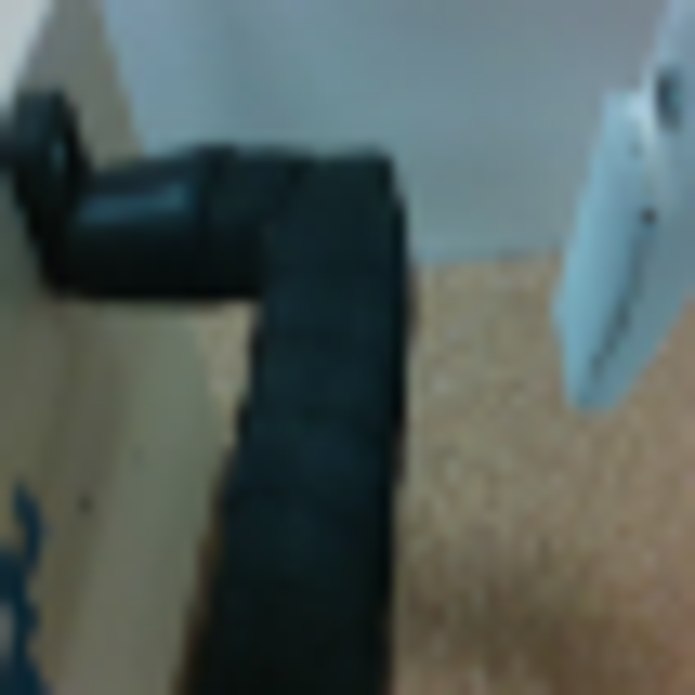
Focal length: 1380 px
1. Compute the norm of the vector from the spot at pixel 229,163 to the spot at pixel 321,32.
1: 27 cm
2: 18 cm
2
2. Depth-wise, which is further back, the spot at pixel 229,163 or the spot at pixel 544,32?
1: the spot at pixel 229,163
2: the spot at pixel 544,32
2
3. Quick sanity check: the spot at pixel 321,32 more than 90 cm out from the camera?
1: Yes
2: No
2
